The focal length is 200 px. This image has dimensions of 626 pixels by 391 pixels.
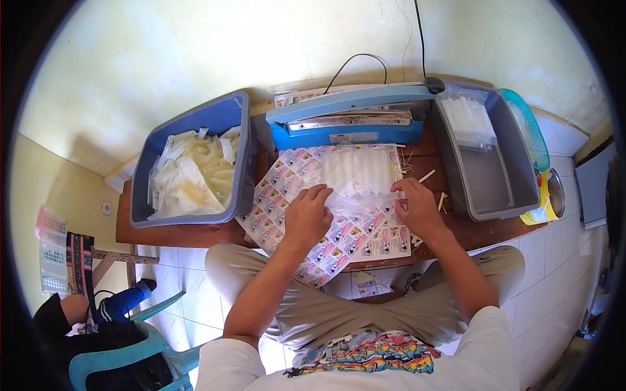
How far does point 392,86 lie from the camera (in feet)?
1.138

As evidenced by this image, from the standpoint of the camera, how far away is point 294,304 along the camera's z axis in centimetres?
41.7

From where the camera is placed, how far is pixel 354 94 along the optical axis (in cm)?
37.2

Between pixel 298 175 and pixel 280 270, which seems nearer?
pixel 280 270

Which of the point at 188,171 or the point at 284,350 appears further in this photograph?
the point at 284,350

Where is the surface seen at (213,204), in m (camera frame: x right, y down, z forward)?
(-0.262, 0.004, 0.466)

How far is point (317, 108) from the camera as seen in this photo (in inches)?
15.88

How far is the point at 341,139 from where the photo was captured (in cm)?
48.8

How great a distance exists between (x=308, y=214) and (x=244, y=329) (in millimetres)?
263

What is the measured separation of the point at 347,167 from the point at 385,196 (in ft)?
0.385

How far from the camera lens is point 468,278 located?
288mm

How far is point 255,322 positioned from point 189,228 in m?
0.386

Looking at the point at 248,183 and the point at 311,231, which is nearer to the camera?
the point at 311,231

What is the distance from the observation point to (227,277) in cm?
37.6

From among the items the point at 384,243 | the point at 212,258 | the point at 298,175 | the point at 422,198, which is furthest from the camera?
the point at 298,175

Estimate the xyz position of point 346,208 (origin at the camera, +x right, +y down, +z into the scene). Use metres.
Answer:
(0.073, 0.013, 0.479)

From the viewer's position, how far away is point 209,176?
1.648 ft

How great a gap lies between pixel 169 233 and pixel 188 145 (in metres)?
0.304

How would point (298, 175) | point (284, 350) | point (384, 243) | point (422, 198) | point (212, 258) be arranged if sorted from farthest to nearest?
point (284, 350) > point (298, 175) > point (384, 243) > point (212, 258) > point (422, 198)

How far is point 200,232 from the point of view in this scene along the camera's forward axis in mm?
538

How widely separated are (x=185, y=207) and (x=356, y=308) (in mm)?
527

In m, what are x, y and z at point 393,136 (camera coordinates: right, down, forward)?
(0.197, -0.170, 0.464)

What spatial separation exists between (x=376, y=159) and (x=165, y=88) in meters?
0.657
